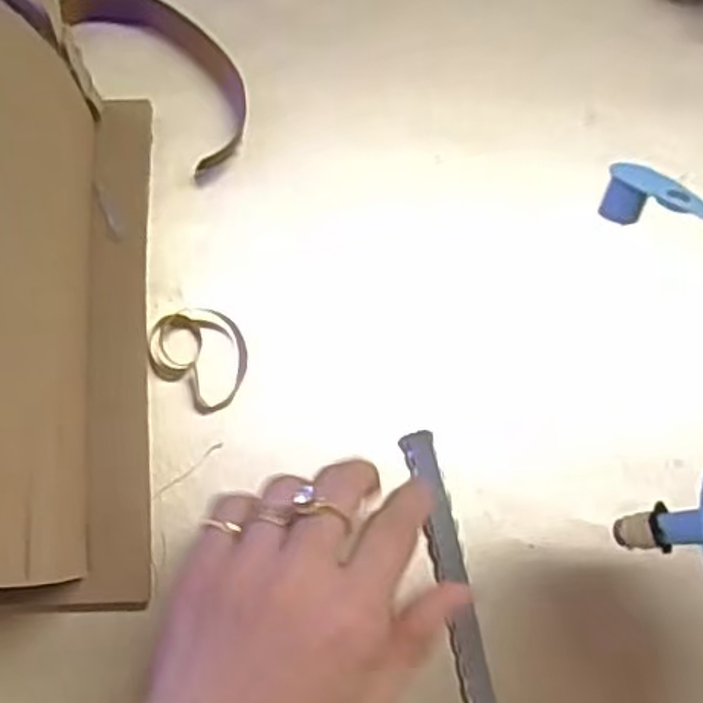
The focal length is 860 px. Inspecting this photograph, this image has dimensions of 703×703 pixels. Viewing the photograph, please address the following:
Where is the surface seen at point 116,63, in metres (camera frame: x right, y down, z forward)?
(-0.102, -0.122, 0.374)

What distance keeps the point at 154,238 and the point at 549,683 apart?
0.249 metres

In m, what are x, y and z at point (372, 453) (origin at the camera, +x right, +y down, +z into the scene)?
(0.007, 0.043, 0.359)

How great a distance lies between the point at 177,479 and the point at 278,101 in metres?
0.170

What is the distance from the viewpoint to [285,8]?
1.322ft

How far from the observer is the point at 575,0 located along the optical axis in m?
0.430

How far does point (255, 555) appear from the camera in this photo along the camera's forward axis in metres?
0.274

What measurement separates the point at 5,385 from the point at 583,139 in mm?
275

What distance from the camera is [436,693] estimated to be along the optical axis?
1.113 ft

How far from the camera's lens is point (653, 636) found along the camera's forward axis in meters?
0.367

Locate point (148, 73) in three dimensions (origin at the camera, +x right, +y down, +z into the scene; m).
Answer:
(-0.089, -0.118, 0.377)

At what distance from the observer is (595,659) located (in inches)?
14.49

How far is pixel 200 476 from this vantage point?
34.3 centimetres

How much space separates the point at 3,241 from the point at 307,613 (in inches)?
6.09

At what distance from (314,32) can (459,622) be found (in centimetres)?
26.0

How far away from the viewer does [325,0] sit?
0.409 m

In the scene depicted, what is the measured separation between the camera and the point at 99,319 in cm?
34.0
